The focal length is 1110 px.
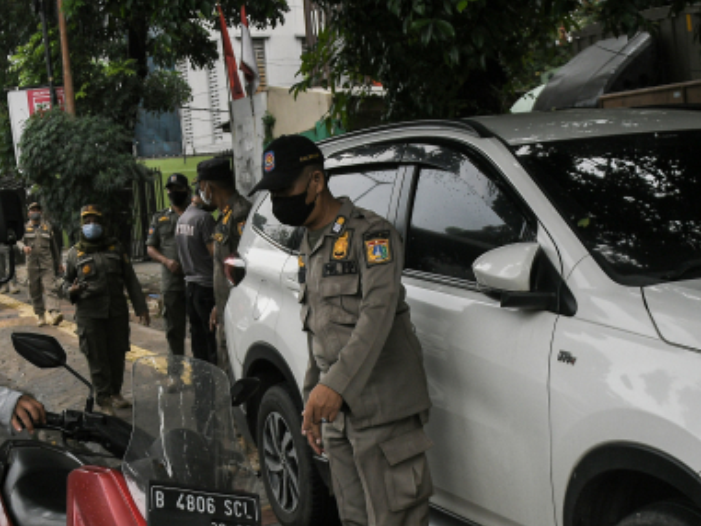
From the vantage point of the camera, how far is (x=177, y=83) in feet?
68.8

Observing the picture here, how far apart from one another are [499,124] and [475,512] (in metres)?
1.51

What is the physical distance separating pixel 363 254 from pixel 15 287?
2068 cm

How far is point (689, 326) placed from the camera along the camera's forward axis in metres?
3.11

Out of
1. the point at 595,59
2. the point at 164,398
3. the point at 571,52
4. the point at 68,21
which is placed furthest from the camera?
the point at 68,21

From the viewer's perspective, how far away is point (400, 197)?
4647 mm

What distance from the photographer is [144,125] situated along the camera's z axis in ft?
131

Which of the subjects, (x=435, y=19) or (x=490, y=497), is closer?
(x=490, y=497)

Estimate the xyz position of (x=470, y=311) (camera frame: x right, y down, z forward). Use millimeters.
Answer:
(431, 177, 4004)

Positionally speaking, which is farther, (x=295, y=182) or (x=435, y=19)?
(x=435, y=19)

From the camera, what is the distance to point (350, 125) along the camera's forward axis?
8.84 meters

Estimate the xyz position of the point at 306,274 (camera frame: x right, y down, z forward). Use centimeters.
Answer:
(-16, 5, 407)

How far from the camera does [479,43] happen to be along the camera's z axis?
5615 mm

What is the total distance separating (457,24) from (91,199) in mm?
11415

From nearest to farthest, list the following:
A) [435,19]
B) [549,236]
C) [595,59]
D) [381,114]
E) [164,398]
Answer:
[164,398] < [549,236] < [435,19] < [381,114] < [595,59]

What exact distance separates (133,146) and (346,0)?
11357 mm

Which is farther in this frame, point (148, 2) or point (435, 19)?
point (148, 2)

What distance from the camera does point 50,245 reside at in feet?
56.4

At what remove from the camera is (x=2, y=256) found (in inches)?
846

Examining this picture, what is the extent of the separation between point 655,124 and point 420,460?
5.27 ft

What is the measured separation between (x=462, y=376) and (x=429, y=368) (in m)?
0.22

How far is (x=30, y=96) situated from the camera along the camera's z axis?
1780cm

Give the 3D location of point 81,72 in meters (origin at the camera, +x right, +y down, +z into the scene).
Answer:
(-4.85, -3.42, 20.16)
